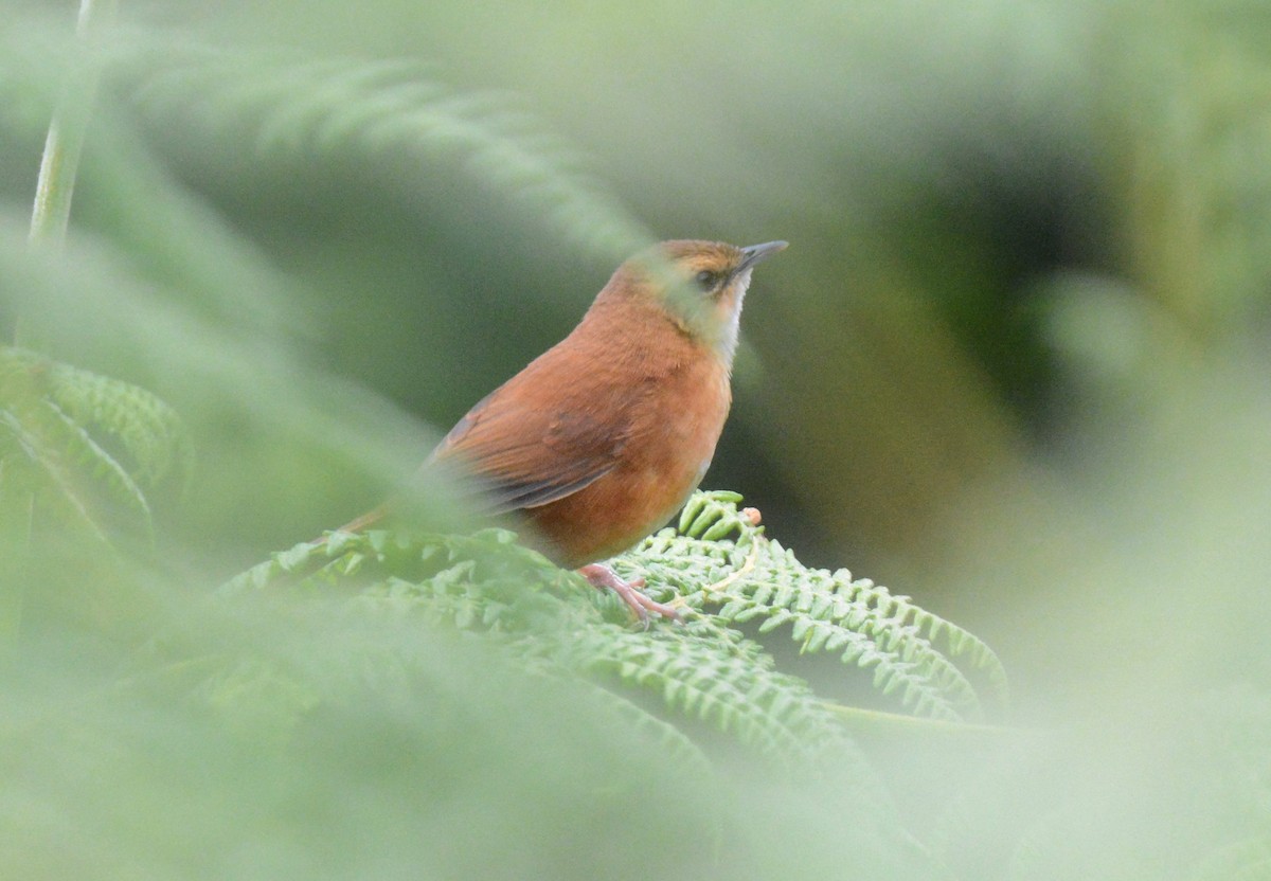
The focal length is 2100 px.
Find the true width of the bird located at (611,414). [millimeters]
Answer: Maybe 41 mm.
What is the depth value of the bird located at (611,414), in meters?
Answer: 0.423 m.
